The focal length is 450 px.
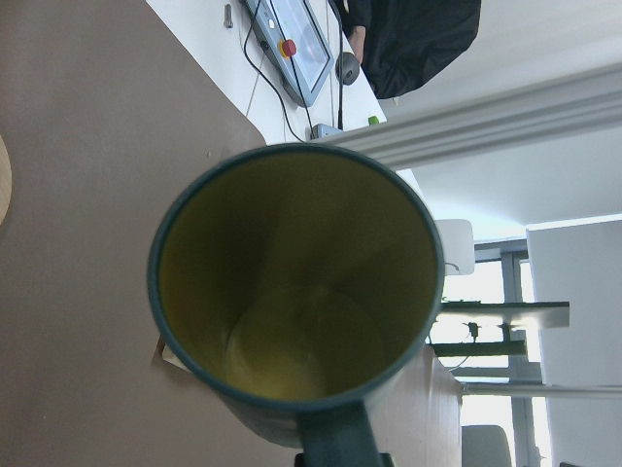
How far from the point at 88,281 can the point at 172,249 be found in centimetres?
27.1

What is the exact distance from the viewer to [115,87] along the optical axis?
402 mm

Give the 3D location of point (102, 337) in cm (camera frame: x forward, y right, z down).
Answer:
(36.2, -16.7, 8.1)

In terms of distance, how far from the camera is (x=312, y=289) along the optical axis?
193 millimetres

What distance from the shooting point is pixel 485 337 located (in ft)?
4.34

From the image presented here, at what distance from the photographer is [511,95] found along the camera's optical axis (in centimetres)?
46.1

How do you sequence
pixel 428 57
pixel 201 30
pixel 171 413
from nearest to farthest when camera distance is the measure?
pixel 171 413 → pixel 201 30 → pixel 428 57

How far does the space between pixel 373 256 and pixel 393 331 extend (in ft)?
0.10

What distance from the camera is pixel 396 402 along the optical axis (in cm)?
94.2

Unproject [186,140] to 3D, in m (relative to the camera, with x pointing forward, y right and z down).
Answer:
(0.476, -0.132, -0.100)

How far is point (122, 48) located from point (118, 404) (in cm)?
31.4

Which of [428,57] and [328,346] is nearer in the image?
[328,346]

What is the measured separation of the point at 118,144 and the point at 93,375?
0.19m

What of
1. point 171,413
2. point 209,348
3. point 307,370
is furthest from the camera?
point 171,413

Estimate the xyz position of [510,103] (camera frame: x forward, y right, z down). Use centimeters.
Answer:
(46.1, 20.3, -13.5)

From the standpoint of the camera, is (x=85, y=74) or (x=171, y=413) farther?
(x=171, y=413)

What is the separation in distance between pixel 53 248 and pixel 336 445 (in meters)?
0.31

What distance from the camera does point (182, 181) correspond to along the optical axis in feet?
1.52

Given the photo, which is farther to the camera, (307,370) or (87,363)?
(87,363)

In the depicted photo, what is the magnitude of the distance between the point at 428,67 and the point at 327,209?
1.83m

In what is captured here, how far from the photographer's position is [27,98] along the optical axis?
33.1cm

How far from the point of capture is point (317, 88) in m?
0.95

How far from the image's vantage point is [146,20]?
0.45 meters
